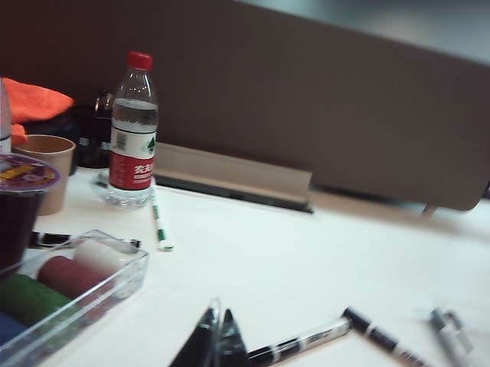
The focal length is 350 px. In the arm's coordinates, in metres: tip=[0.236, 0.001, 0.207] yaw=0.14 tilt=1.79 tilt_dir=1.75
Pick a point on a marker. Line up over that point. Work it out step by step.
Marker: pixel (300, 342)
Where the gripper would land: below the picture
Error right in the picture ≈ 0.088 m
Error up in the picture ≈ 0.205 m
Picture right, in the arm's axes = (cos(yaw), sin(yaw)) = (cos(0.14), sin(0.14)) = (0.990, 0.140)
Picture up, in the arm's axes = (-sin(yaw), cos(yaw)) = (-0.140, 0.990)
Move = error right × picture right + error up × picture up = 0.088 × (0.990, 0.140) + 0.205 × (-0.140, 0.990) = (0.058, 0.215) m
Goal = tip + move = (0.236, 0.001) + (0.058, 0.215) = (0.294, 0.216) m
Length of the move = √(0.058² + 0.215²) = 0.223 m
Lined up before the move (within 0.02 m)? 0.223 ≥ 0.02, so no
